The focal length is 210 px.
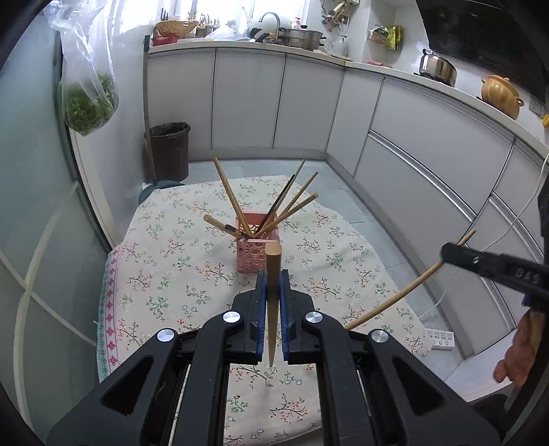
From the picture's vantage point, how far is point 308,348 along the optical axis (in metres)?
0.065

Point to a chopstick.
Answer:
[273,298]

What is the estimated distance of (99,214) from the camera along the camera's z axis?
14.89 inches

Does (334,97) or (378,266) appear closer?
(378,266)

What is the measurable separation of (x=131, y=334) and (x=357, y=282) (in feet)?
1.546

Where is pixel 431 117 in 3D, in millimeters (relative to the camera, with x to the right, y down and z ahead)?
(644, -440, 605)

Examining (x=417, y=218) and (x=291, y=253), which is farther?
(x=417, y=218)

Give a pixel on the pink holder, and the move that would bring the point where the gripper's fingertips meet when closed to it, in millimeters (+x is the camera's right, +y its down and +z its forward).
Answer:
(252,253), offset (-40, 18, 253)

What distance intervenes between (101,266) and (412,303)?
3.517 ft

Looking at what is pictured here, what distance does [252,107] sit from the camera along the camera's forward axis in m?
1.146

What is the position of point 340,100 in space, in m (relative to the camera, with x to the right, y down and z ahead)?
(0.442, -0.832, 1.197)

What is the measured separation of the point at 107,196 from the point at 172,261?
1.516ft

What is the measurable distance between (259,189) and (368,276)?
395 mm

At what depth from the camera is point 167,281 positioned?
37.3 centimetres

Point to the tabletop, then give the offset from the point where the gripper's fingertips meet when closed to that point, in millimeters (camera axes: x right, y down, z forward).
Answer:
(164, 295), offset (-209, 100, 218)

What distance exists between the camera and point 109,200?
0.605 metres

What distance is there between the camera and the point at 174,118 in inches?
41.39

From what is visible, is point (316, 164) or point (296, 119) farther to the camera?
point (316, 164)

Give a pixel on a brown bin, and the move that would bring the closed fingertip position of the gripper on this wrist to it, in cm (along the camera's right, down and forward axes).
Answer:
(170, 147), offset (-52.6, -42.5, 79.5)

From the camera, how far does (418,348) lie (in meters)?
0.308

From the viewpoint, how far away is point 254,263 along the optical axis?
0.407 metres
